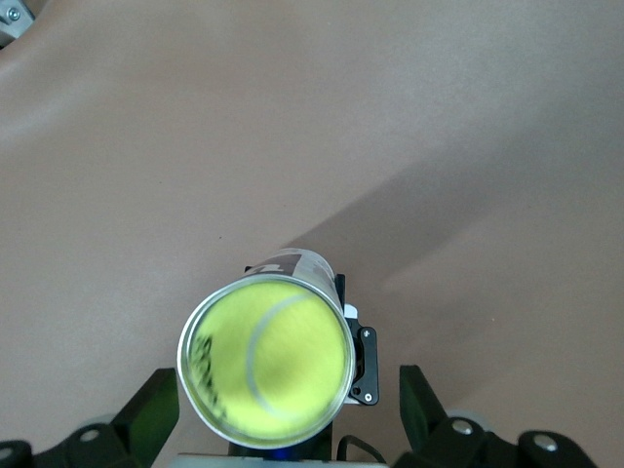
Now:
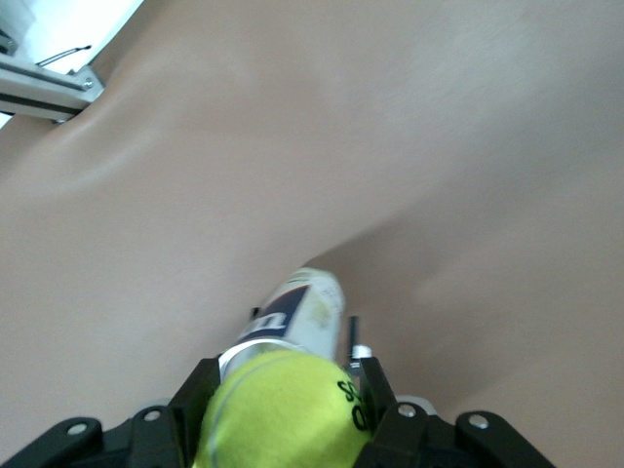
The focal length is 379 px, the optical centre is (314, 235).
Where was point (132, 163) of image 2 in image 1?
[68, 118]
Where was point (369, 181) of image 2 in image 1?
[363, 148]
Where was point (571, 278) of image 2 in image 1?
[591, 265]
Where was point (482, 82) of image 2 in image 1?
[495, 36]
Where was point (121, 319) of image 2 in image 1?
[45, 317]
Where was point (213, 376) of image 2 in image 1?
on the gripper
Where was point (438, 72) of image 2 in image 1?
[445, 22]
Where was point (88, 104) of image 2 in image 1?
[12, 40]
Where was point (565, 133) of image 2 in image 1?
[586, 97]
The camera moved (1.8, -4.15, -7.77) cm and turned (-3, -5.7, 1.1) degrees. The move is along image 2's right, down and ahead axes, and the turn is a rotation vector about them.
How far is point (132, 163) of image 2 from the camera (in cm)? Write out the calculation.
Match in image 1: (68, 118)
Lens distortion: small
Corrected for the turn = (68, 118) rotated by (3, 5.7, -1.1) degrees = (113, 108)
Parallax in y = 108 − 163 = -55 px
Pixels from centre = 108 − 235 = -127 px
Depth = (focal length × move down − pixels from centre × move ahead) ÷ parallax = (379 × (-4.15) − (-127) × (-7.77)) ÷ (-55) = (-1572.85 − 986.79) ÷ (-55) = -2559.64 ÷ (-55) = 46.5 cm
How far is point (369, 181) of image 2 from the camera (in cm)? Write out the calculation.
Match in image 1: (363, 148)
Lens distortion: small
Corrected for the turn = (363, 148) rotated by (3, 5.7, -1.1) degrees = (401, 124)
Parallax in y = 124 − 181 = -57 px
Pixels from centre = 124 − 235 = -111 px
Depth = (focal length × move down − pixels from centre × move ahead) ÷ parallax = (379 × (-4.15) − (-111) × (-7.77)) ÷ (-57) = (-1572.85 − 862.47) ÷ (-57) = -2435.32 ÷ (-57) = 42.7 cm
